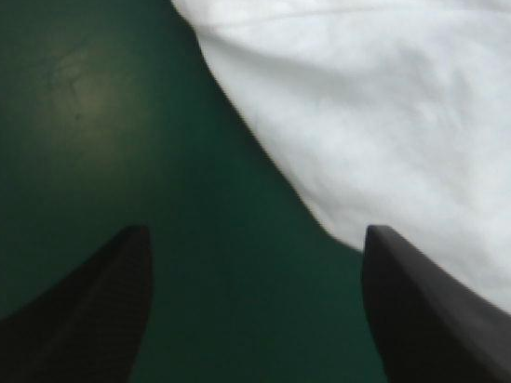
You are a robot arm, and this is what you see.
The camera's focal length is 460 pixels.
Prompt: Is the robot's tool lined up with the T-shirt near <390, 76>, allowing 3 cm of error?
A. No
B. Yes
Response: A.

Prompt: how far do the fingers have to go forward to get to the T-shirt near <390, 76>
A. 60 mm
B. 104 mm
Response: A.

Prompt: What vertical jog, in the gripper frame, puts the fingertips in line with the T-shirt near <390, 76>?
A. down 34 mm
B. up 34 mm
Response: B.

